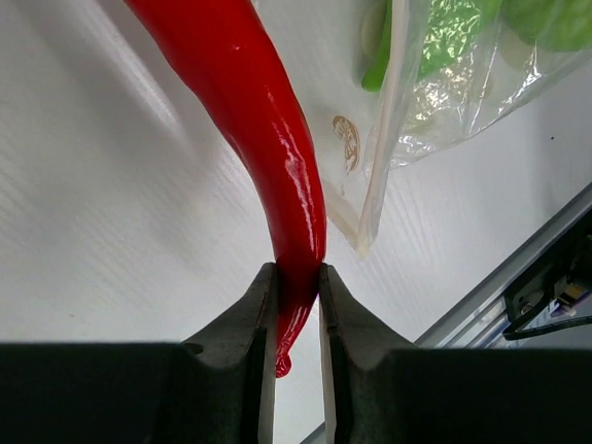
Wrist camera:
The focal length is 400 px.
how far behind the spot at (146, 411), depth-wise, is the spot at (491, 220)? In centimetres, please. Answer in a sentence.
=> The spot at (491, 220) is farther by 27.4 centimetres.
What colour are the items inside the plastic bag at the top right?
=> Bright green.
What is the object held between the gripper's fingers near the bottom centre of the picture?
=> It is a long, glossy chili pepper.
What's the depth to the spot at (264, 202)? In centimetres, please. Tell me briefly.
=> 11.7 centimetres.
Please tell me the depth of the spot at (373, 309) as seen from the camera. In centimetres, please. Tell me briefly.
=> About 28.3 centimetres.
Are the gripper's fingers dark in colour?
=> Yes, the gripper's fingers are dark.
Of the two, the spot at (160, 93) and the red pepper @ (255, 104), which is closest to the camera? Tell me briefly.
=> the red pepper @ (255, 104)
